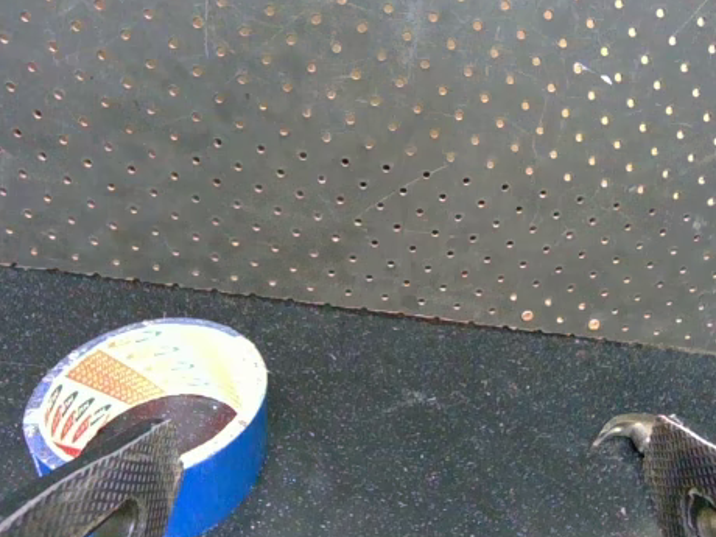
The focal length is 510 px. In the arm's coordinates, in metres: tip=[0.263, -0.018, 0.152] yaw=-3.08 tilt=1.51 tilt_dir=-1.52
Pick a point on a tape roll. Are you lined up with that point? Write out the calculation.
Tape roll: at (173, 368)
Spot straight below the gripper: below the picture
Gap right in the picture ~ -0.104 m
Gap up in the picture ~ 0.119 m
Picture right, in the arm's axes = (cos(yaw), sin(yaw)) = (cos(-3.08), sin(-3.08)) = (-0.998, -0.062)
Picture up, in the arm's axes = (-sin(yaw), cos(yaw)) = (0.062, -0.998)
Move = gap right * picture right + gap up * picture up = -0.104 * (-0.998, -0.062) + 0.119 * (0.062, -0.998) = (0.111, -0.112) m
Target = tip + move = (0.263, -0.018) + (0.111, -0.112) = (0.374, -0.130) m
Length of the move = sqrt(0.111**2 + (-0.112)**2) = 0.158 m
Lined up (within 0.02 m)? 0.158 >= 0.02, so no
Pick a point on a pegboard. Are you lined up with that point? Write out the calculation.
Pegboard: at (589, 161)
Spot straight below the gripper: below the picture
Gap right in the picture ~ 0.110 m
Gap up in the picture ~ 0.248 m
Picture right, in the arm's axes = (cos(yaw), sin(yaw)) = (cos(-3.08), sin(-3.08)) = (-0.998, -0.062)
Picture up, in the arm's axes = (-sin(yaw), cos(yaw)) = (0.062, -0.998)
Move = gap right * picture right + gap up * picture up = 0.110 * (-0.998, -0.062) + 0.248 * (0.062, -0.998) = (-0.094, -0.254) m
Target = tip + move = (0.263, -0.018) + (-0.094, -0.254) = (0.169, -0.272) m
Length of the move = sqrt((-0.094)**2 + (-0.254)**2) = 0.271 m
Lined up (within 0.02 m)? 0.271 >= 0.02, so no
